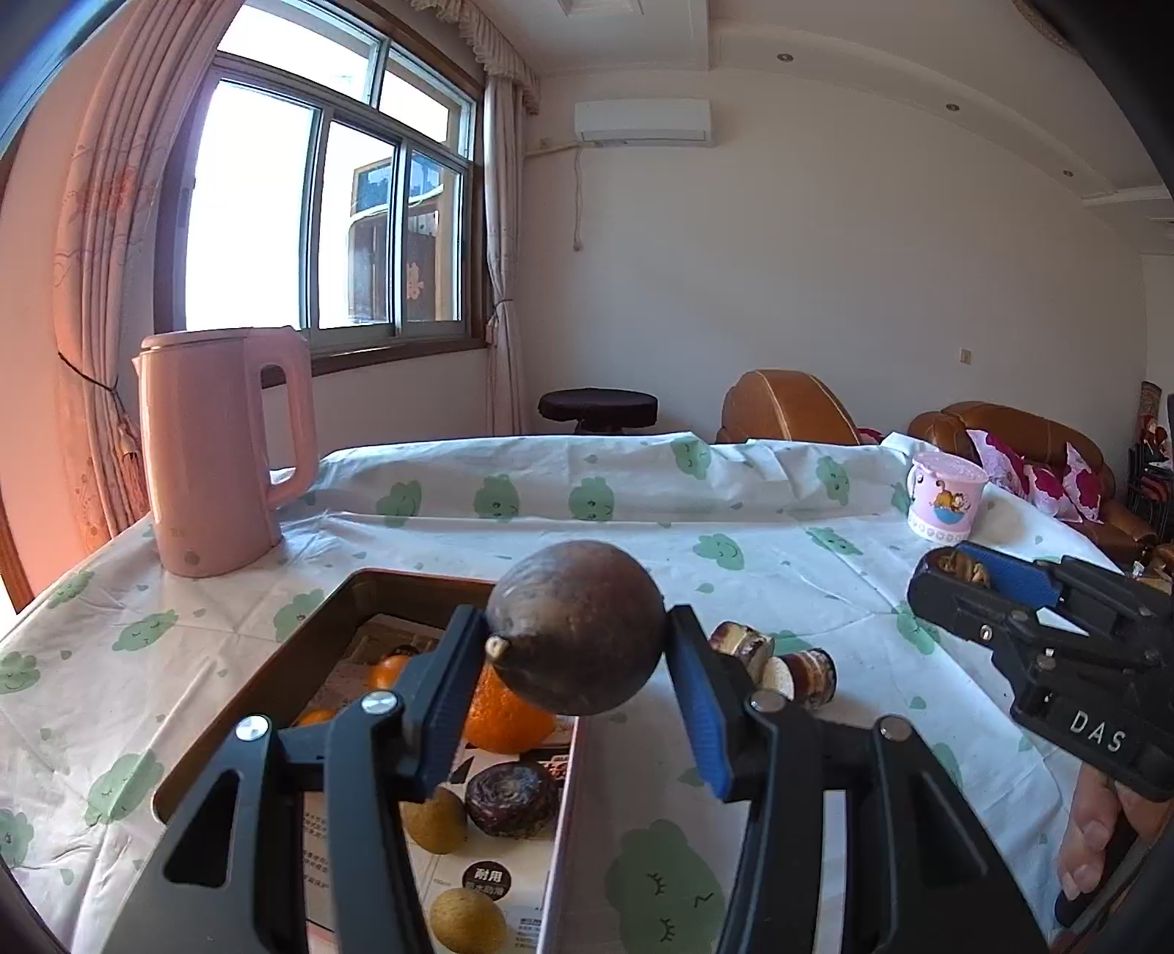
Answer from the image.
> In the camera's view, which way would the round brown passion fruit @ (577, 617) need to slide to line up with the pink electric kettle: right or left?
left
> Mirror the photo across its vertical centre line. From the round brown passion fruit @ (577, 617), which way is the pink electric kettle now, right or left?
right
> Which fits the blank to make this false, farther from or closer to: 'the pink electric kettle is ___ the camera than the round brown passion fruit @ (577, 617)'?
closer to
> If an editor dragged the two together until they overlapped, respecting occlusion by depth, which of the round brown passion fruit @ (577, 617) or the pink electric kettle would get covered?
the pink electric kettle
